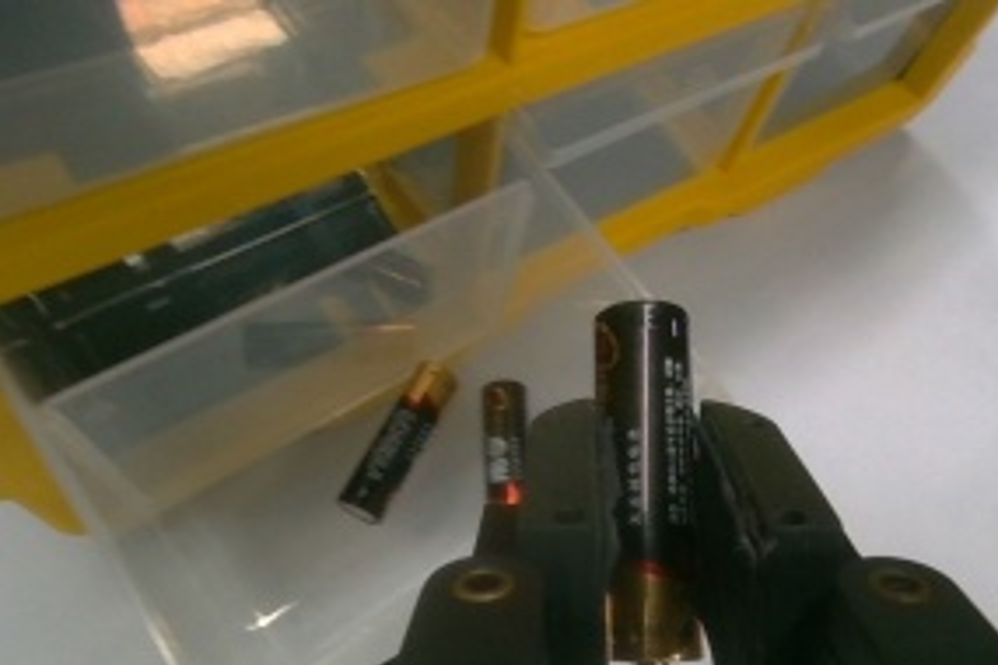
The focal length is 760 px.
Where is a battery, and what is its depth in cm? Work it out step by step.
Location: (400, 439)
Edge pixels: (355, 516), (442, 368)
Apparent size = √((442 - 355)² + (516 - 368)²) = 172 px
Physical size ≈ 5.0 cm
Depth = focal length · physical size / apparent size = 760 · 5.0 / 172 = 22.1 cm
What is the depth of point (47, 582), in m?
0.215
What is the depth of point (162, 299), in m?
0.237
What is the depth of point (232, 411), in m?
0.185
